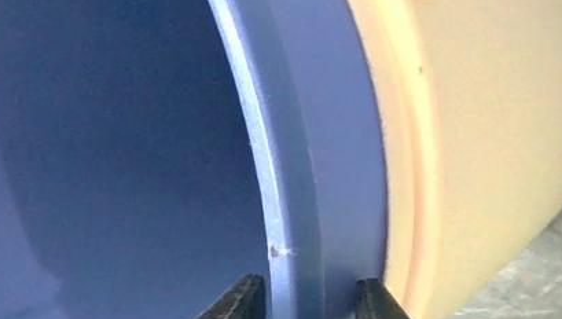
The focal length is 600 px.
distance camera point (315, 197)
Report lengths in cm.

Its depth is about 12.0 centimeters.

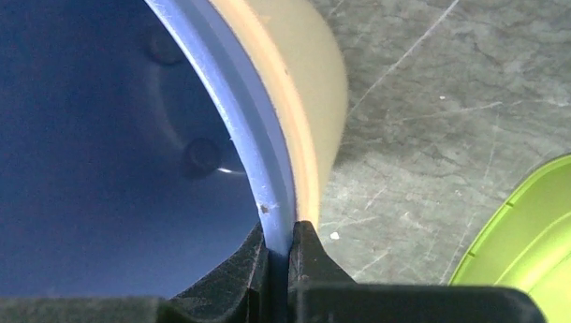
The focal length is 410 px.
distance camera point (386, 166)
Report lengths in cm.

Its depth is about 38.9 centimeters.

